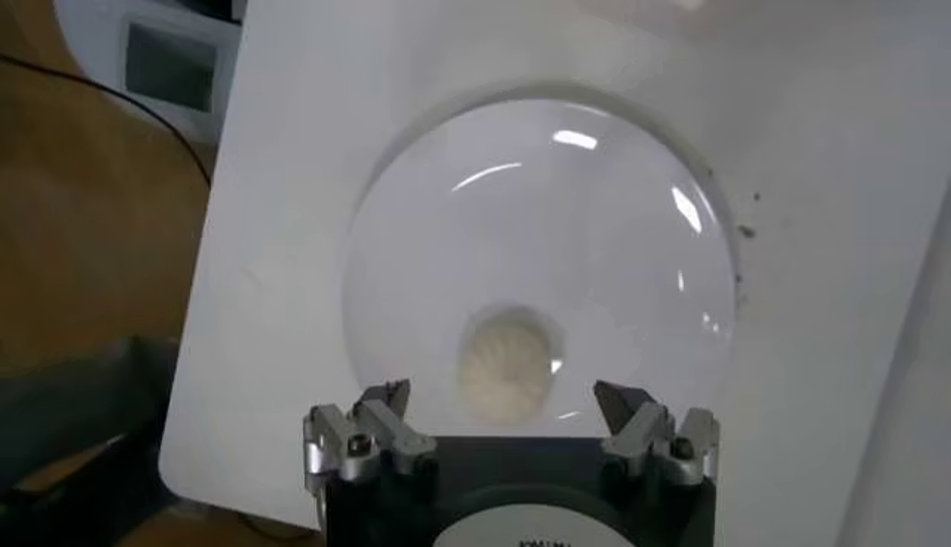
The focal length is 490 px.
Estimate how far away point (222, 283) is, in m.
0.418
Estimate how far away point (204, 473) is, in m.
0.432
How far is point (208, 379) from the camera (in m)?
0.425
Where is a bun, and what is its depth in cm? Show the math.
Pixel: (510, 364)
Edges: (486, 421), (525, 320)
Size in the image = sqrt((525 - 486)^2 + (421 - 320)^2) = 108 px
True size ≈ 8.7 cm
Depth = focal length * true size / size in the image = 490 * 8.7 / 108 = 39.5 cm
